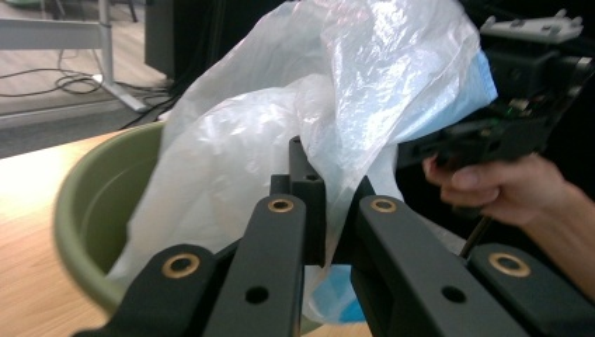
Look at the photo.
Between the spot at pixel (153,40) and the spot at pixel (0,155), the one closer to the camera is the spot at pixel (0,155).
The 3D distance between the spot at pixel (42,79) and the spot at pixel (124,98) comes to 0.5 m.
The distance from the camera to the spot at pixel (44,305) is 0.3 m.
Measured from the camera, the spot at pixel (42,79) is 1.8 m away.
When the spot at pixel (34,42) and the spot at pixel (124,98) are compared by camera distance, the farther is the spot at pixel (124,98).
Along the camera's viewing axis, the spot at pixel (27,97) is 1.6 m out.
